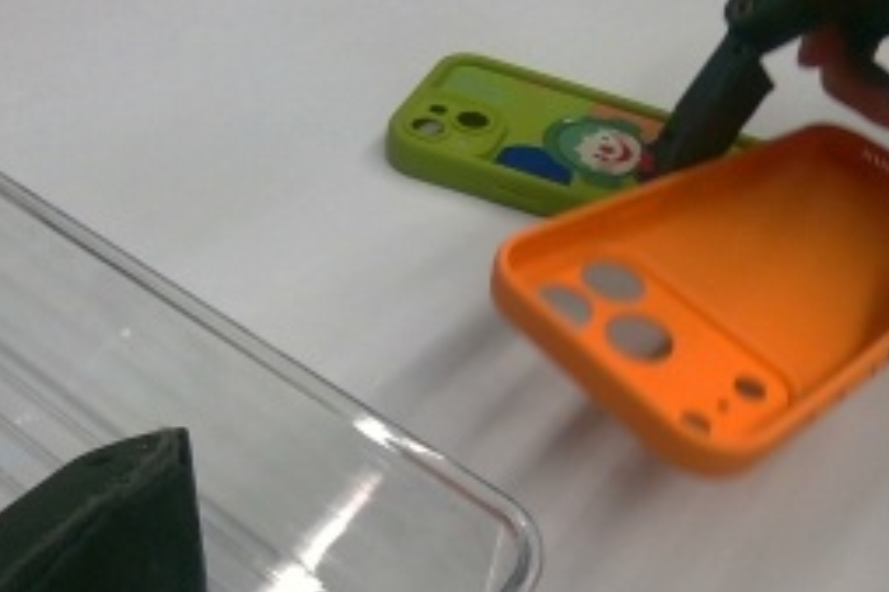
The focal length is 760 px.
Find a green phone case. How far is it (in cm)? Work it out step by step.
Pixel: (505, 134)
Endpoints: (404, 102), (635, 173)
Size in the image = √((635 − 404)² + (173 − 102)²) = 242 px
True size ≈ 9.0 cm
Depth = focal length × true size / size in the image = 760 × 9.0 / 242 = 28.3 cm
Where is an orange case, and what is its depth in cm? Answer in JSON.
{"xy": [722, 292], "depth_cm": 19.1}
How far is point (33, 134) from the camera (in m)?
0.265
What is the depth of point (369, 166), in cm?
27.8
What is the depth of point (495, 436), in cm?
20.9
